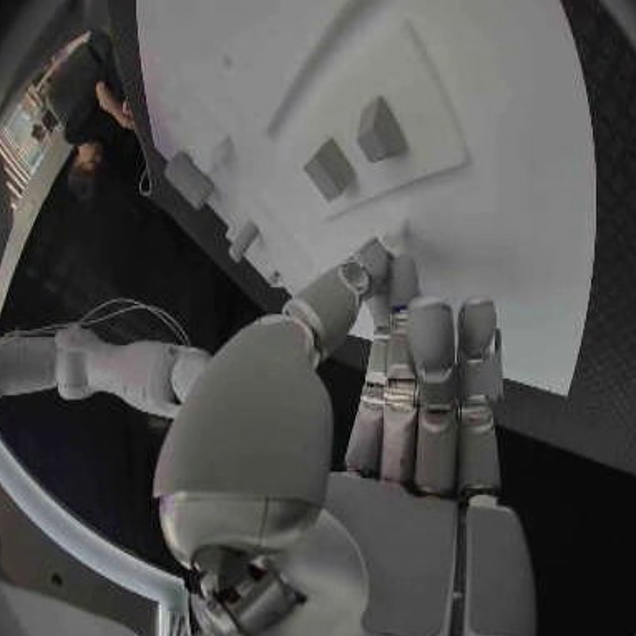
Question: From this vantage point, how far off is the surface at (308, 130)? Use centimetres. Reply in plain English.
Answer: In this image, the depth of the surface at (308, 130) is roughly 11.0 centimetres.

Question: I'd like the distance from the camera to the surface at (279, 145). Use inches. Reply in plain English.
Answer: From the lens, the surface at (279, 145) is about 5.5 inches away.

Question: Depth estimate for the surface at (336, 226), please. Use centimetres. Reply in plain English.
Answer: In camera coordinates, the surface at (336, 226) has a depth of 17.2 centimetres.

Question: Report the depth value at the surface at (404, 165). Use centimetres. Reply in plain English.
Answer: The range from the camera to the surface at (404, 165) is 9.2 centimetres.

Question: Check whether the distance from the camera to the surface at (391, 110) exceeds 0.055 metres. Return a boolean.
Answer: true

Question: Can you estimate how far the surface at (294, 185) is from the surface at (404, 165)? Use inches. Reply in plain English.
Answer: The distance from the surface at (404, 165) to the surface at (294, 185) is 3.6 inches.

